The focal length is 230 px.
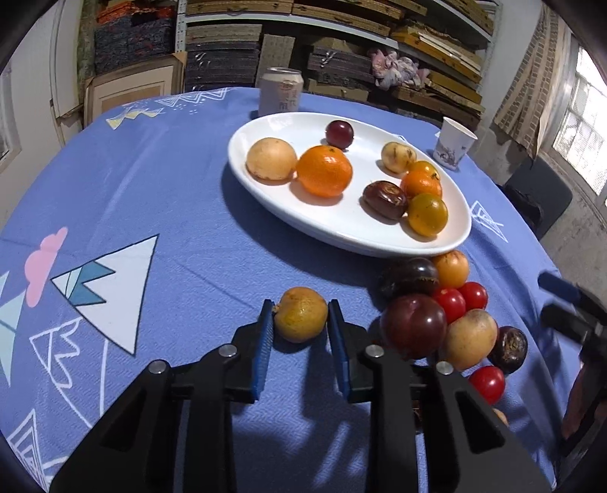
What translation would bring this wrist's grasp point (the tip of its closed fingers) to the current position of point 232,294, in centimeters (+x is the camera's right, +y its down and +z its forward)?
(-4.1, -0.7, 0.8)

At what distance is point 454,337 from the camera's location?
4.29 inches

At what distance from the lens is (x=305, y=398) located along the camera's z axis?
10.6 cm

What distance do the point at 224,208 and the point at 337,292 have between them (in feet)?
0.37

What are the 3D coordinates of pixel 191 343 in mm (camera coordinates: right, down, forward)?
(-61, 53, 114)

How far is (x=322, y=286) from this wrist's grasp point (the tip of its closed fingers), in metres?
0.03

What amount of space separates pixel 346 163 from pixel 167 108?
1.291 ft

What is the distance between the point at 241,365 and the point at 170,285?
88 mm

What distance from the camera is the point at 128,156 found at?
0.729ft

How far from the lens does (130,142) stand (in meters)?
0.25

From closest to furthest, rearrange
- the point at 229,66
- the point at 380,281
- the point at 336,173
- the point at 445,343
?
1. the point at 445,343
2. the point at 380,281
3. the point at 336,173
4. the point at 229,66

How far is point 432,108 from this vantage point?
105.4 cm

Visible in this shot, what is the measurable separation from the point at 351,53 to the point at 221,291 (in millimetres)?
1400

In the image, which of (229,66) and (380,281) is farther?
(229,66)

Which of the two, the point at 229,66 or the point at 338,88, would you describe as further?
the point at 338,88

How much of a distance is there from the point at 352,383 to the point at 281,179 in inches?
6.84

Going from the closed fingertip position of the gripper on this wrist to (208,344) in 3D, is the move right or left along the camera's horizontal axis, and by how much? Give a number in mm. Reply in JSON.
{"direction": "left", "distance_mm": 51}

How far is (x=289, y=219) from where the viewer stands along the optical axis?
14.6cm

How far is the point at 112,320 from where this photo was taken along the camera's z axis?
0.356 ft

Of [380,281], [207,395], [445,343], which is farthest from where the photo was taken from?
[380,281]

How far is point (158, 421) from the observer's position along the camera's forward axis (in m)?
0.04

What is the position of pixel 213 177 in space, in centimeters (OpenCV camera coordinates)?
(-8.5, -7.1, 21.1)

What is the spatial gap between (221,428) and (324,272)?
124 mm

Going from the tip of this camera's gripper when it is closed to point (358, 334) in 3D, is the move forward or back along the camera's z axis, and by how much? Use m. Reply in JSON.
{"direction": "back", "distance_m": 0.041}

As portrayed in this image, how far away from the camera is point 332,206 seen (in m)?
0.20

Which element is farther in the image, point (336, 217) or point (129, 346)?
point (336, 217)

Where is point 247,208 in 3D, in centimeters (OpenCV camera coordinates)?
(-4.3, -3.5, 18.9)
